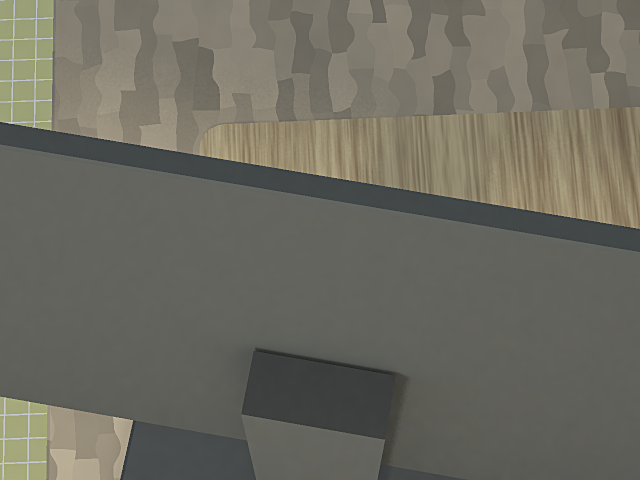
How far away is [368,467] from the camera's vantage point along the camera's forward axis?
64.7 cm

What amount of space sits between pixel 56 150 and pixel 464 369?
201mm

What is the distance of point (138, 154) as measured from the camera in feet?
1.428

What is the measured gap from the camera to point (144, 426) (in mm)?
863

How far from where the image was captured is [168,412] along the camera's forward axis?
75.0 cm

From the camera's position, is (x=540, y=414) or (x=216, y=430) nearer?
(x=540, y=414)

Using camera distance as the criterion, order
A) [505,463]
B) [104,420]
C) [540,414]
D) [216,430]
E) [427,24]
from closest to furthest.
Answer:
1. [540,414]
2. [505,463]
3. [216,430]
4. [104,420]
5. [427,24]

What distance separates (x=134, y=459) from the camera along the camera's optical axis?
2.813 feet

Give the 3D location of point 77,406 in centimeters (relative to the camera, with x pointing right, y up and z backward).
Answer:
(-12.0, -8.3, -77.7)

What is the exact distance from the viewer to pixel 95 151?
17.15 inches

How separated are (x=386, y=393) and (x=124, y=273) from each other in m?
0.119

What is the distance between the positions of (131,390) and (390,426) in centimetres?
12.1

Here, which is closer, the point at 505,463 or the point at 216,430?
the point at 505,463

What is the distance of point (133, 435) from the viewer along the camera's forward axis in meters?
0.861

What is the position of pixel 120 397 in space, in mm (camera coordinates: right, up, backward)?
(-94, -74, -737)

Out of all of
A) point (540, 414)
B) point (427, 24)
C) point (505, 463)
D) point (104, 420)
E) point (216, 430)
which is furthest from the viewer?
point (427, 24)

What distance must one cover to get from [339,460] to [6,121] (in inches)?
44.50

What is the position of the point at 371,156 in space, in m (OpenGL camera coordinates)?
(0.030, 0.049, -0.924)

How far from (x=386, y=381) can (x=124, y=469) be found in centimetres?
30.2

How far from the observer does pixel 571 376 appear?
557 millimetres

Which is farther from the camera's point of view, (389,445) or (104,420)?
(104,420)

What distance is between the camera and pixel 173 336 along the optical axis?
60.6 cm

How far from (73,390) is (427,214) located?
0.352m
